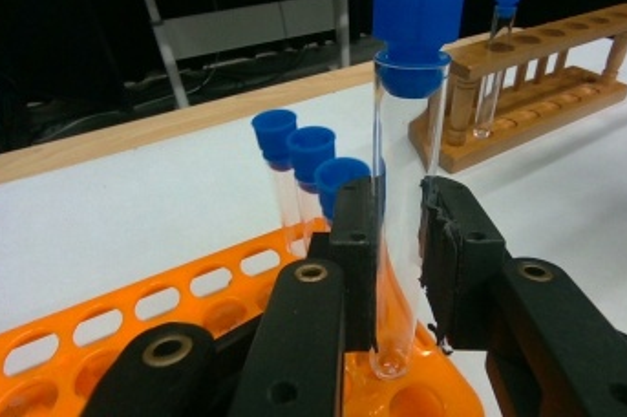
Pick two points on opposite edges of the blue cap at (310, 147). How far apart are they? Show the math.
Actual size ≈ 2.0 cm
Opposite edges: (310, 127), (310, 183)
Size in the image = 183 − 127 = 56 px
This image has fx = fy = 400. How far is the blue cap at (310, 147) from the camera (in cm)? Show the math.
Distance from the camera = focal length × actual size / size in the image = 400 × 2.0 / 56 = 14.3 cm
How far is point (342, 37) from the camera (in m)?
1.809
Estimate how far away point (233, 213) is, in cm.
28.1
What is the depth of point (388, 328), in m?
0.099
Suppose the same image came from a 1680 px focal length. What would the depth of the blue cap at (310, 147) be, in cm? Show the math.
Distance from the camera = focal length × actual size / size in the image = 1680 × 2.0 / 56 = 60.0 cm
